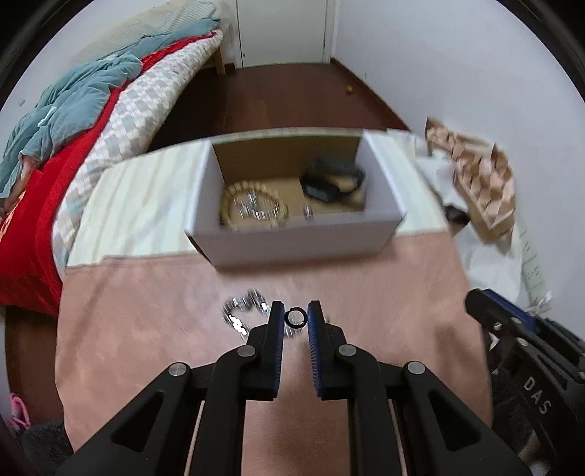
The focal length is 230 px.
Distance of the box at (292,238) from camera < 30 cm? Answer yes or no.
Yes
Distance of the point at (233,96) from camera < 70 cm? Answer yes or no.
No
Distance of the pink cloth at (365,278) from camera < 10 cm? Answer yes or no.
No
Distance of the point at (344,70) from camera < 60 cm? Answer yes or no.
No
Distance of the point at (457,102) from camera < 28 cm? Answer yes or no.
No
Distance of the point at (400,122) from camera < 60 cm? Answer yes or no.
No
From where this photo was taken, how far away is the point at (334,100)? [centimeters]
124.6
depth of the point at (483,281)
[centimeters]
48.4
